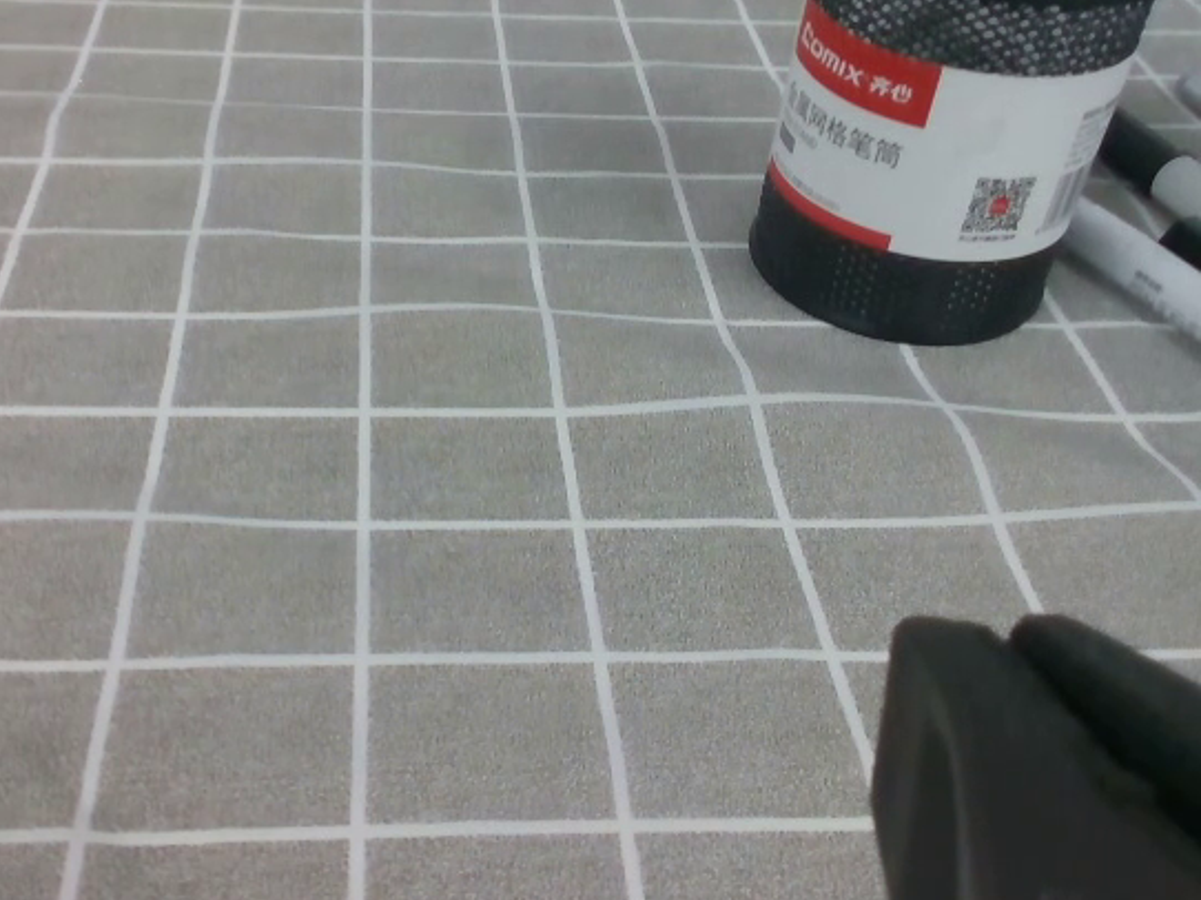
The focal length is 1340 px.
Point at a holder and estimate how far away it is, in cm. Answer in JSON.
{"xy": [962, 96], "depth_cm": 29.9}
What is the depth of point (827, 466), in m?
0.307
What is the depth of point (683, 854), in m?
0.232
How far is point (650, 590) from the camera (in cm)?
27.9
